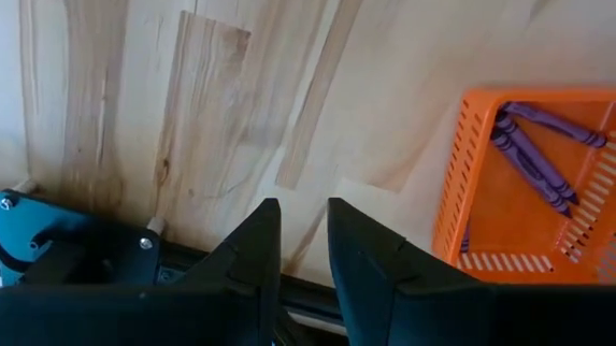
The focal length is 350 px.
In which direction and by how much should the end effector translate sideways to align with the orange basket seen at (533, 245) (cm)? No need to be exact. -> That's 18 centimeters right.
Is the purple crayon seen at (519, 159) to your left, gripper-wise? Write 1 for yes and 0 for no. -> 0
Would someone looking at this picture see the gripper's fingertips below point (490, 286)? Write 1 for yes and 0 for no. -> 0.
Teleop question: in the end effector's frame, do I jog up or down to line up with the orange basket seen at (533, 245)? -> Move down.
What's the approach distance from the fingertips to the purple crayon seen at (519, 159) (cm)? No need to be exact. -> 11 centimeters from the fingertips.
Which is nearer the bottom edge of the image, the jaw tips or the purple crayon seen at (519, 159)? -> The jaw tips are closer to the bottom edge than the purple crayon seen at (519, 159).
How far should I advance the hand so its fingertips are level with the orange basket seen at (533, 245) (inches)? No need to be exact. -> About 5 inches.
